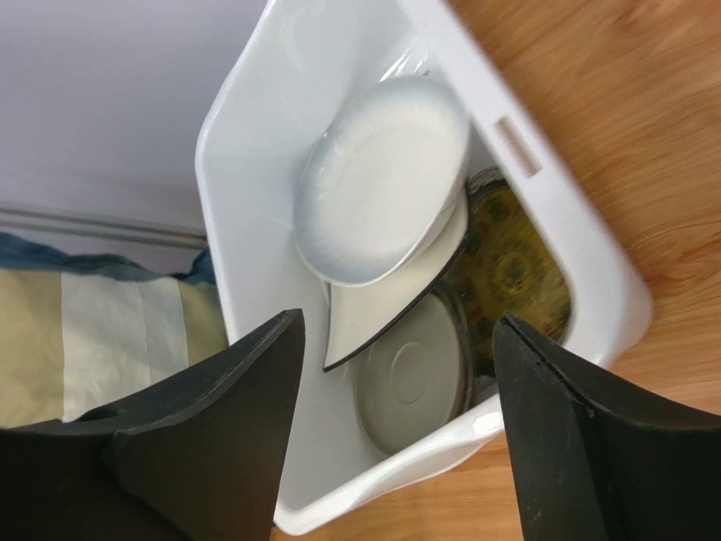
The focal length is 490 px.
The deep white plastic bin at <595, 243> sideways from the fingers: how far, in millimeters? right: 83 mm
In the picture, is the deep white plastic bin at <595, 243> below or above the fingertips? above
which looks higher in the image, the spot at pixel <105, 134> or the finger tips the spot at pixel <105, 134>
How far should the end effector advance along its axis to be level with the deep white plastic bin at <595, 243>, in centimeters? 5.5 cm
